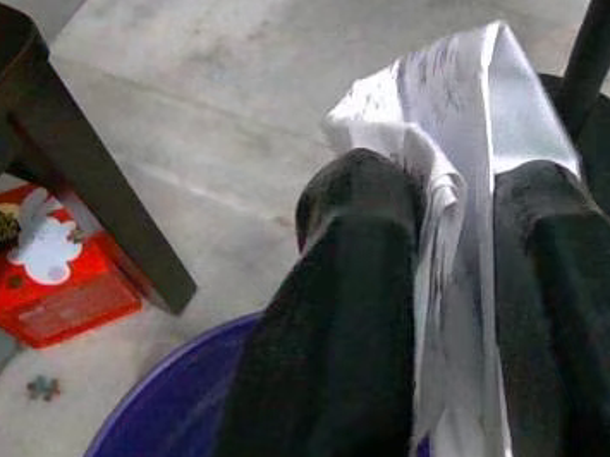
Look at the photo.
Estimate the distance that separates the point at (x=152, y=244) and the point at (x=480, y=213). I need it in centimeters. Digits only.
57.1
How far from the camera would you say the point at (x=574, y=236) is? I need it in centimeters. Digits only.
6.8
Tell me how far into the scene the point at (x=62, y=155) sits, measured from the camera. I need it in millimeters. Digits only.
466
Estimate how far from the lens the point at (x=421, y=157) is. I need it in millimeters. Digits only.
96
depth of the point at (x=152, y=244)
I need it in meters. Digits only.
0.639
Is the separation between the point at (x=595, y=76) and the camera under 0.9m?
yes
